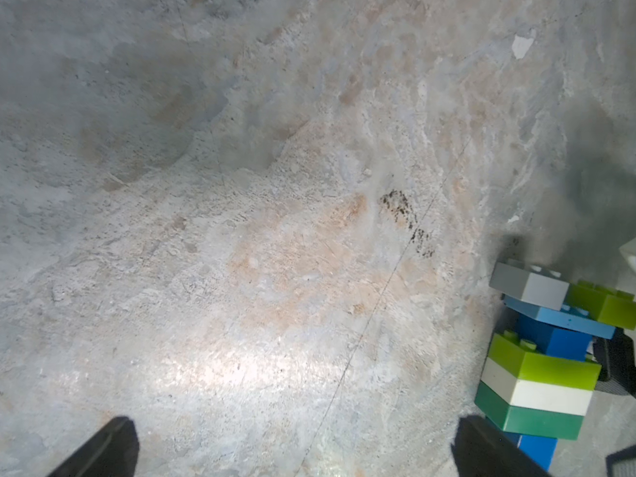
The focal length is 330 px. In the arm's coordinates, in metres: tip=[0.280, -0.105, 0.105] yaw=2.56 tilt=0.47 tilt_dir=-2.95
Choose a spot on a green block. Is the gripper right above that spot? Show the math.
Green block: at (516, 420)
Going straight down, the gripper lands at: (237, 311)
Error right in the image: about 0.194 m
Error up in the image: about -0.091 m
Image right, in the arm's axes = (cos(yaw), sin(yaw)) = (cos(2.56), sin(2.56)) = (-0.836, 0.549)
Image up, in the arm's axes = (-sin(yaw), cos(yaw)) = (-0.549, -0.836)
Move = error right * image right + error up * image up = 0.194 * (-0.836, 0.549) + (-0.091) * (-0.549, -0.836) = (-0.112, 0.183) m
New position = tip + move = (0.280, -0.105) + (-0.112, 0.183) = (0.168, 0.078) m
Distance to move = sqrt((-0.112)^2 + 0.183^2) = 0.215 m
Lined up (within 0.02 m)? 0.215 >= 0.02, so no
